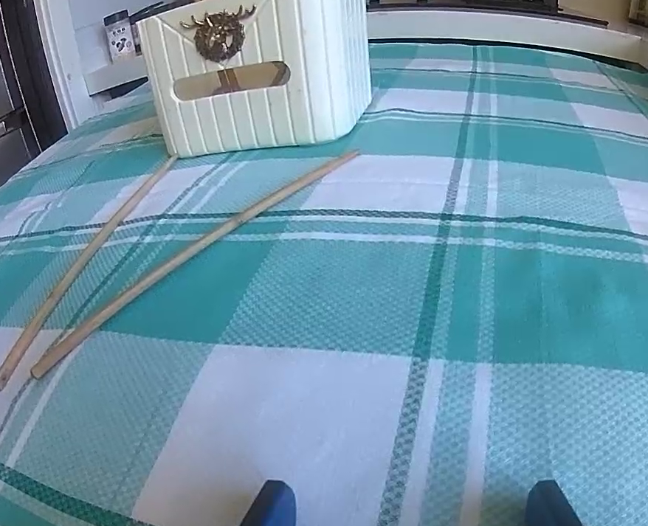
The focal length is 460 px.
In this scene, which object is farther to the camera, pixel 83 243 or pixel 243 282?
pixel 83 243

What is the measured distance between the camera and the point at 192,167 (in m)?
0.34

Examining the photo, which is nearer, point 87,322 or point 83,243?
point 87,322

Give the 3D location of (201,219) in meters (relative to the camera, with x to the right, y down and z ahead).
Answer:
(-0.073, -0.028, 0.265)

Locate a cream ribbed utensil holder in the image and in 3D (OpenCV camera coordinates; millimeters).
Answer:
(260, 71), at (-49, -139, 306)

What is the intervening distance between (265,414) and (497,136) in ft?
0.87

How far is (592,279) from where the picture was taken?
17.2cm

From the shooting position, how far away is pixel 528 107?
370 millimetres

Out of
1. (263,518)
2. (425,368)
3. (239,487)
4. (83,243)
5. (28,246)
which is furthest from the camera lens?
(28,246)

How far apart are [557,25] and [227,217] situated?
621mm

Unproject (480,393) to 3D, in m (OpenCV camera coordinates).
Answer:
(0.051, 0.042, 0.136)

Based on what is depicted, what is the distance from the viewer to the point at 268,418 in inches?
5.60

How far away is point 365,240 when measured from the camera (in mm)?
217

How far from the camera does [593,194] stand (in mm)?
231

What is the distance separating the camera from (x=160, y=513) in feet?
0.39

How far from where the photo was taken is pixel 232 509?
118 mm

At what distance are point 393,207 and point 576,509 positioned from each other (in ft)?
0.57
